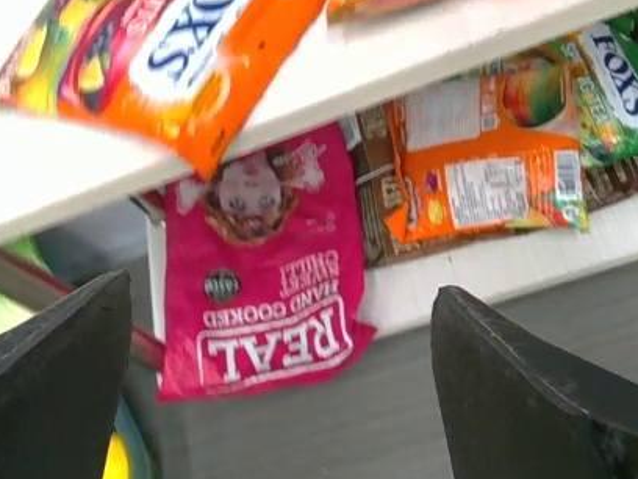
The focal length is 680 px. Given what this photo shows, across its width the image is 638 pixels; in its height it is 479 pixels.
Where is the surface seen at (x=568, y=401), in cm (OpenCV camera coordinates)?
(3.0, 2.0, 8.4)

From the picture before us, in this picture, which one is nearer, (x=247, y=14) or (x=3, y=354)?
(x=3, y=354)

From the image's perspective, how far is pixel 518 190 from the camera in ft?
1.671

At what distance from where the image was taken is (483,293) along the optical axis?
0.528 metres

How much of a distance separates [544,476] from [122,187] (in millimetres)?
263

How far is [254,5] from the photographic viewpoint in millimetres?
301

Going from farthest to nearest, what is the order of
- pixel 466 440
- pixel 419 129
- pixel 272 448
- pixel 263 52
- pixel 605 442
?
pixel 272 448 → pixel 419 129 → pixel 263 52 → pixel 466 440 → pixel 605 442

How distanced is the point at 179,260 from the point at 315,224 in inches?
4.87

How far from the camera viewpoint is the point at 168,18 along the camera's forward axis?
0.301 metres

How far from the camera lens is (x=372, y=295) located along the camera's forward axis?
55.5 cm

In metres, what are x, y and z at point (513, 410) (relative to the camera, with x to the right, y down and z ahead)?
(0.027, 0.024, 0.098)

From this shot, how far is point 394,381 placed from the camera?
1.931 ft

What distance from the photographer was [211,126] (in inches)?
11.14

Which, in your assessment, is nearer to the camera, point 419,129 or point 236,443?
point 419,129

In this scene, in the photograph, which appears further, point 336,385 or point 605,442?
point 336,385

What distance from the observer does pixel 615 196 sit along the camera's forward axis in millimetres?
515

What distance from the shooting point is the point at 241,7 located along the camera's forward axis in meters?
0.299

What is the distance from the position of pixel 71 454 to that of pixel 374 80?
0.210 metres

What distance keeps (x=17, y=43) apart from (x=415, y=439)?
41.8cm

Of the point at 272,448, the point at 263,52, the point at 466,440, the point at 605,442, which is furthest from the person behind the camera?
the point at 272,448

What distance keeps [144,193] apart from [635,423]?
0.585 m

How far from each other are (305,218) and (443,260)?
12.4 cm

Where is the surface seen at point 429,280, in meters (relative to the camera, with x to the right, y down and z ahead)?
(0.087, 0.033, 0.548)
